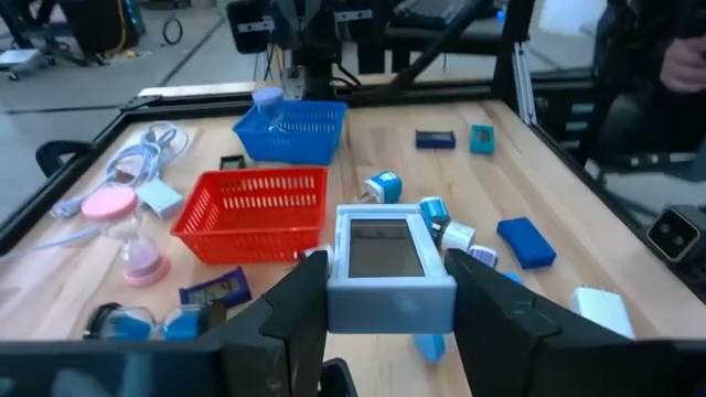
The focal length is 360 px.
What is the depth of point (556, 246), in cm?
39.5
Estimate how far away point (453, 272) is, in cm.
9.4
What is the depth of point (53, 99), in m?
2.965
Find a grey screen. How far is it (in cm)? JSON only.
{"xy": [384, 271], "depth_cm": 9.8}
